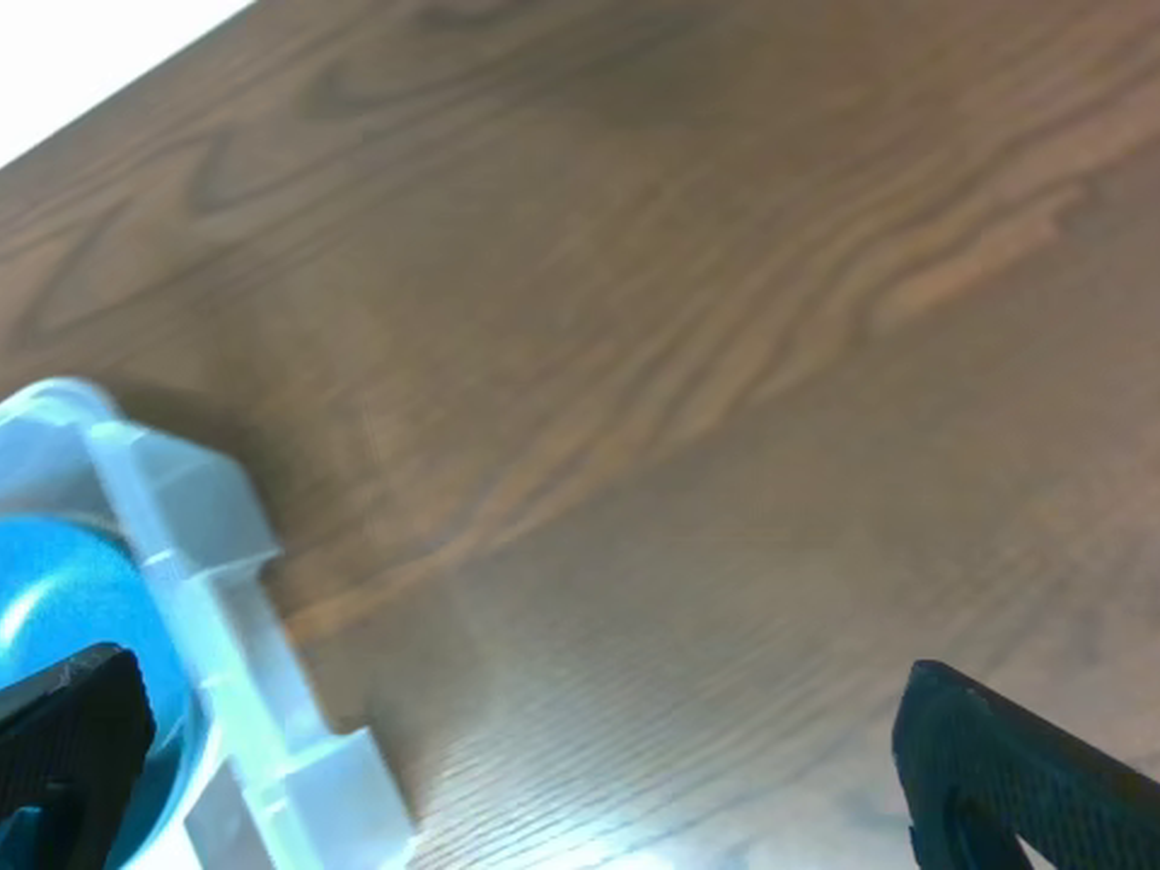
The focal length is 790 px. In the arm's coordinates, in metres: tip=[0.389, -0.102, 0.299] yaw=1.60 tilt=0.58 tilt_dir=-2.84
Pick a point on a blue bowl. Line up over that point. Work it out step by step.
Blue bowl: pixel (25, 590)
Going straight down, the gripper lands at: (619, 577)
Offset right in the picture ≈ -0.295 m
Offset up in the picture ≈ -0.008 m
Picture right, in the arm's axes = (cos(yaw), sin(yaw)) = (cos(1.60), sin(1.60)) = (-0.029, 1.000)
Picture up, in the arm's axes = (-sin(yaw), cos(yaw)) = (-1.000, -0.029)
Move = offset right × picture right + offset up × picture up = -0.295 × (-0.029, 1.000) + (-0.008) × (-1.000, -0.029) = (0.017, -0.295) m
New position = tip + move = (0.389, -0.102) + (0.017, -0.295) = (0.406, -0.397) m
Length of the move = √(0.017² + (-0.295)²) = 0.295 m
Already lined up (within 0.02 m)? 0.295 ≥ 0.02, so no
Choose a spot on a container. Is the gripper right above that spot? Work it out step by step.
Container: pixel (59, 460)
Going straight down, the gripper lands at: (619, 577)
Offset right in the picture ≈ -0.246 m
Offset up in the picture ≈ 0.053 m
Picture right, in the arm's axes = (cos(yaw), sin(yaw)) = (cos(1.60), sin(1.60)) = (-0.029, 1.000)
Picture up, in the arm's axes = (-sin(yaw), cos(yaw)) = (-1.000, -0.029)
Move = offset right × picture right + offset up × picture up = -0.246 × (-0.029, 1.000) + 0.053 × (-1.000, -0.029) = (-0.046, -0.248) m
New position = tip + move = (0.389, -0.102) + (-0.046, -0.248) = (0.343, -0.350) m
Length of the move = √((-0.046)² + (-0.248)²) = 0.252 m
Lined up (within 0.02 m)? 0.252 ≥ 0.02, so no
